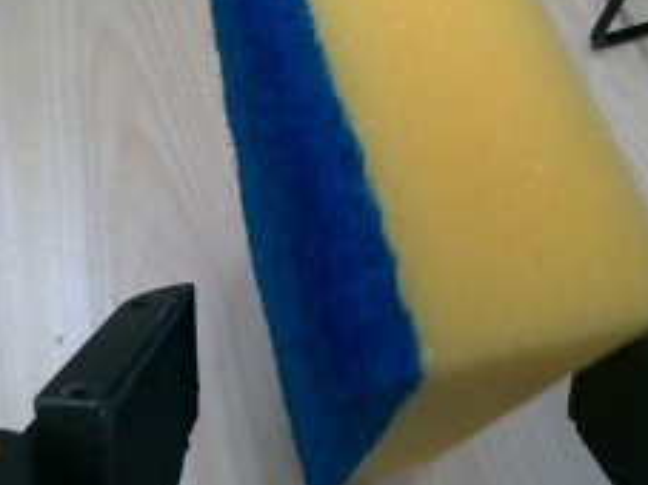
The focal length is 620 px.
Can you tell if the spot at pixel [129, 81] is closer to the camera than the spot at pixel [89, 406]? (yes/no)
No

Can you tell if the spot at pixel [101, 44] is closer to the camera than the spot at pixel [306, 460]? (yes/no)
No

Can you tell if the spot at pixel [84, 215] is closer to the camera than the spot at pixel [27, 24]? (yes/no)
Yes

